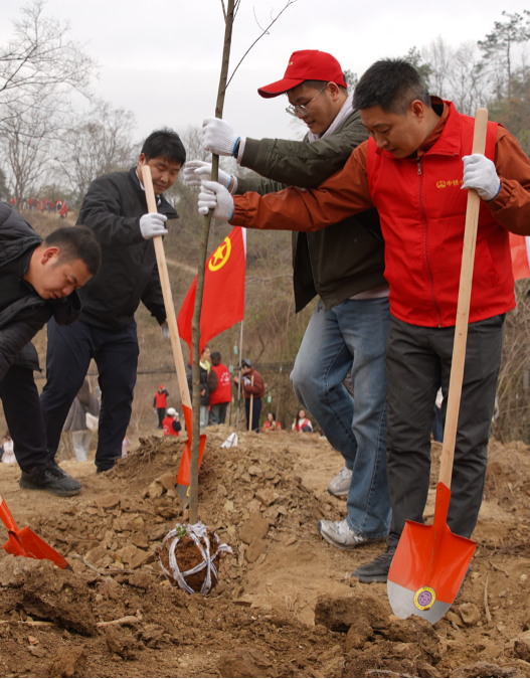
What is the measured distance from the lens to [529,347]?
40.2 feet

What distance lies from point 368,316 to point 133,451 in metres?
2.28

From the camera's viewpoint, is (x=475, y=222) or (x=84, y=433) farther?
(x=84, y=433)

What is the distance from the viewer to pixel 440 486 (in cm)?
243

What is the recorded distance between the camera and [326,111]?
3.05 m

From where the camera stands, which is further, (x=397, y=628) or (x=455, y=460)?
(x=455, y=460)

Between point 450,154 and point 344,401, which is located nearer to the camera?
point 450,154

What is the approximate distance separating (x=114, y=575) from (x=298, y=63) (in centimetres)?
253

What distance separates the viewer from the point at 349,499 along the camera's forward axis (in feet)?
10.4

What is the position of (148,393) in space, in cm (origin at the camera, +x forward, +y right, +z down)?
(1998, -382, 178)

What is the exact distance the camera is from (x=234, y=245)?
5988mm

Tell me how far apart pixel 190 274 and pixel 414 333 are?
89.5ft

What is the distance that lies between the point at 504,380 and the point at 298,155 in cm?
1103

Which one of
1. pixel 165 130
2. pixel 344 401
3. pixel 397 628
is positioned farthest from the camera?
pixel 165 130

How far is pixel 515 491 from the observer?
4996mm

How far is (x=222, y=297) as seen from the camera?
566cm

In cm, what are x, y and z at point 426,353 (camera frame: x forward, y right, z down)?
(267, 71, 6)

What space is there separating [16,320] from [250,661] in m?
2.18

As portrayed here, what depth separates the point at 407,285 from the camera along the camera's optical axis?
103 inches

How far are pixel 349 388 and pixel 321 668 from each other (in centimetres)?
608

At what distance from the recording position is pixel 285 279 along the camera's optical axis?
59.9 ft

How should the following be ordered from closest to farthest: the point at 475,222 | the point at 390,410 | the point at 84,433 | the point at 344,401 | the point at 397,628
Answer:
the point at 397,628 < the point at 475,222 < the point at 390,410 < the point at 344,401 < the point at 84,433

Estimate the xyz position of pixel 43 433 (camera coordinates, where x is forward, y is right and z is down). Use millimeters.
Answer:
(3973, -1440, 609)
